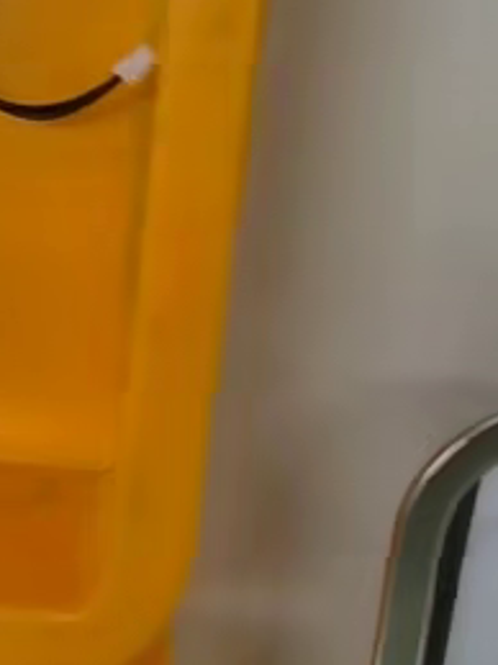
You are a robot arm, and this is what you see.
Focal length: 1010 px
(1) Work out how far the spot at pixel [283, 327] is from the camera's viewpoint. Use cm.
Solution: 25.9 cm
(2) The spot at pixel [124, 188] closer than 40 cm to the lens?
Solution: Yes
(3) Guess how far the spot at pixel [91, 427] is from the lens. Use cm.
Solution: 26.2 cm
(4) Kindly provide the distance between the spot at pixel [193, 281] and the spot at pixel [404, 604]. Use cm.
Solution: 10.6 cm
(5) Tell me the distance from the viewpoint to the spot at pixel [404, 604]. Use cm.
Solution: 24.3 cm
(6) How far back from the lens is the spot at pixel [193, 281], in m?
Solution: 0.186 m
